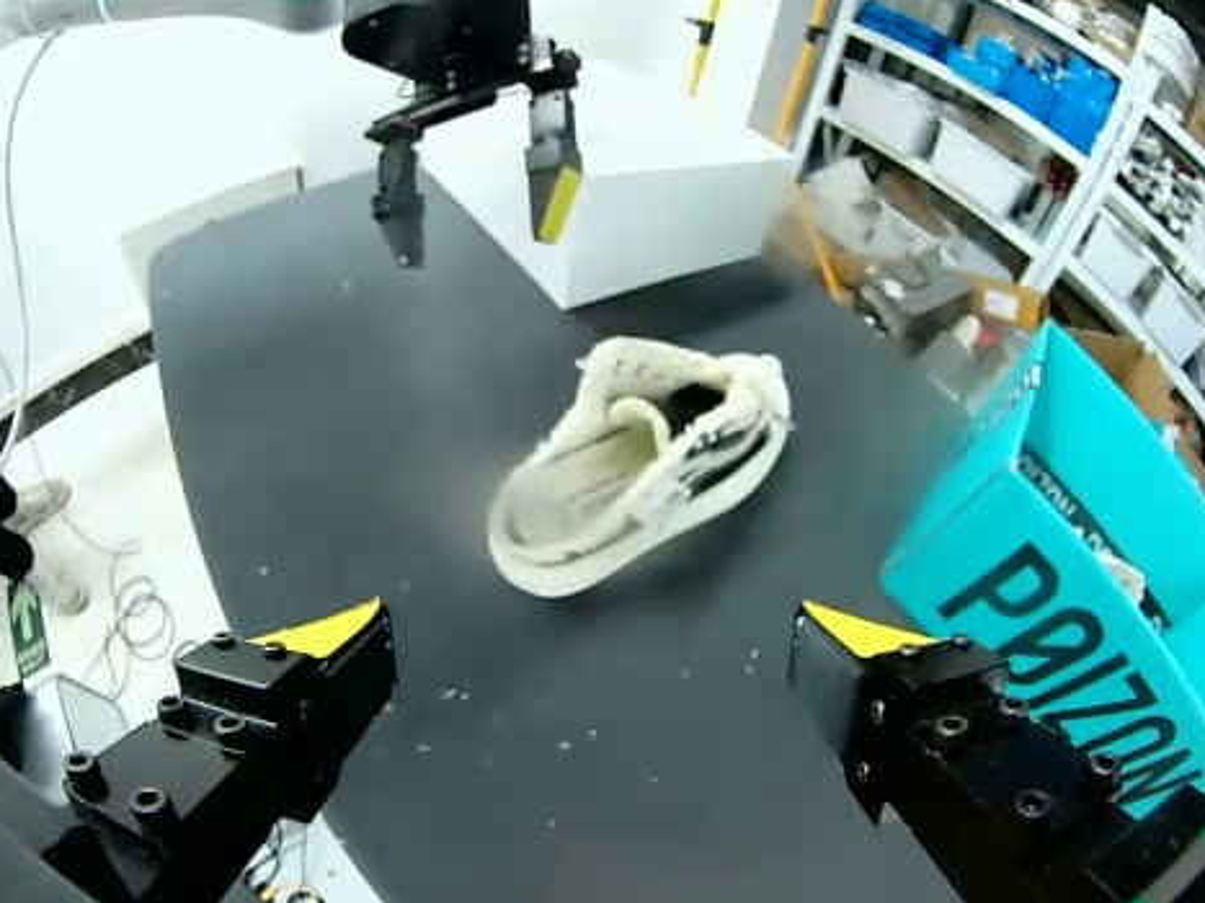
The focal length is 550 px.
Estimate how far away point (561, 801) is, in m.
0.248
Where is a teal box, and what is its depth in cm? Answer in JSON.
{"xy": [1064, 476], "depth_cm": 42.3}
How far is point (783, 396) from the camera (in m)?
0.401
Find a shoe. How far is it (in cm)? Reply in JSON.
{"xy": [661, 442], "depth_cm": 32.2}
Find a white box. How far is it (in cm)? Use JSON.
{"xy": [971, 166], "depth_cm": 151.3}
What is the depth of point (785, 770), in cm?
27.2
